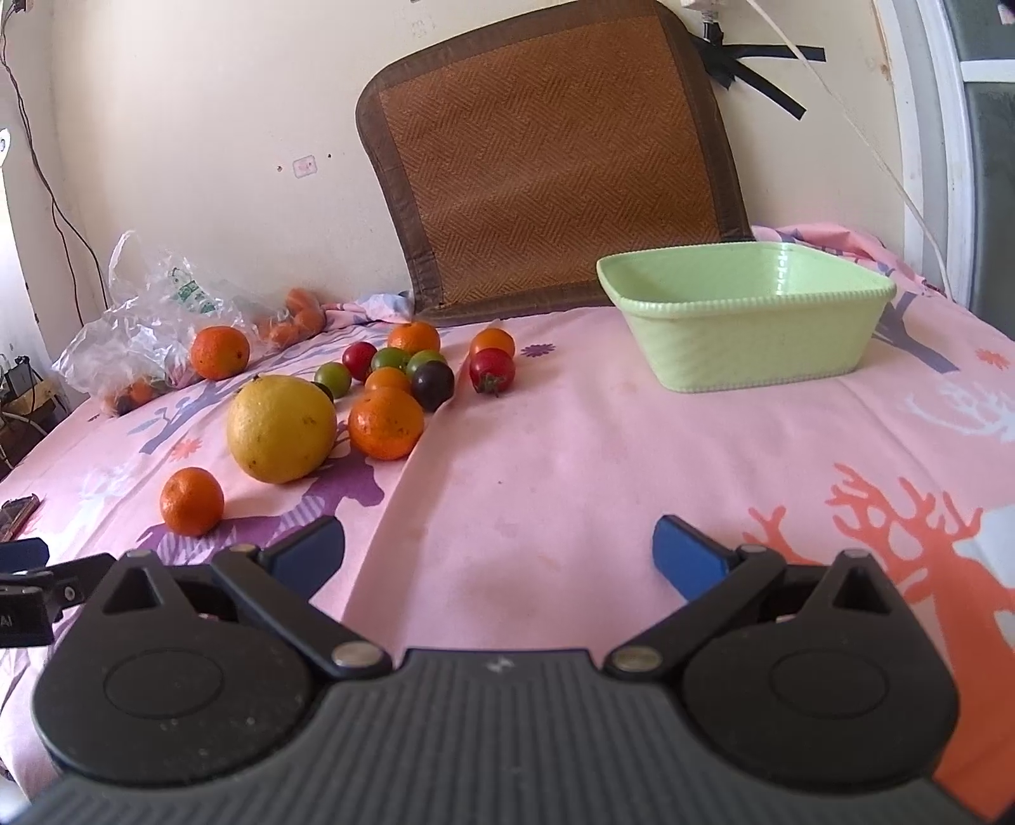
In reality, the small red fruit at pixel [491, 368] is 28 millimetres wide.
Of the yellow fruit at pixel [280, 425] and the small red fruit at pixel [491, 368], the camera is farther from the small red fruit.
The vector from the green basket at pixel [717, 316] to the yellow fruit at pixel [280, 425] has a length of 224 millimetres.
